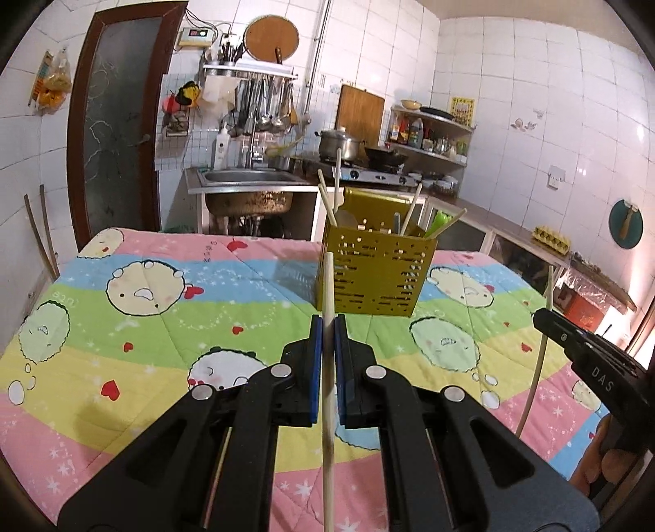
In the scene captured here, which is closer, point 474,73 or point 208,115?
point 208,115

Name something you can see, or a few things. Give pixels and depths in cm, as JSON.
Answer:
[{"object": "yellow holder", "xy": [374, 278], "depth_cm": 34.5}, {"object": "chopstick", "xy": [327, 388], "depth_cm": 10.7}]

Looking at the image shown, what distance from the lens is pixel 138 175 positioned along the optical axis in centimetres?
113.8

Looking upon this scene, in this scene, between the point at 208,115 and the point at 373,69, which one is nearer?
the point at 208,115

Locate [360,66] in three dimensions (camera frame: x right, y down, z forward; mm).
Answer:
(250, -1492, 1519)

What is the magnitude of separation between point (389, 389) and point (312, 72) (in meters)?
1.843

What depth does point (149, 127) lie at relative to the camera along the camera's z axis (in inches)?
40.91

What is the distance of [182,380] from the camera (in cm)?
20.8

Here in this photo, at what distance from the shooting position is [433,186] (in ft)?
6.327

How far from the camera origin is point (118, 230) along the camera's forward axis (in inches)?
17.00

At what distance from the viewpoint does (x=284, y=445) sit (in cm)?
17.6

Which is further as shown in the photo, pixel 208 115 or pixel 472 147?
pixel 472 147

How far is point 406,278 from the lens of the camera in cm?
35.1

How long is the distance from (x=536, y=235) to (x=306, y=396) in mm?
1846

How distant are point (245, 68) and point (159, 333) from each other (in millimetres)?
1495

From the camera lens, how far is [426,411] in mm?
63

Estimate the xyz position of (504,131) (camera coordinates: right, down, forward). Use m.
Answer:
(1.465, -1.066, 1.511)

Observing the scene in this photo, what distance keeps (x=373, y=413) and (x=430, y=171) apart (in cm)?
251.6
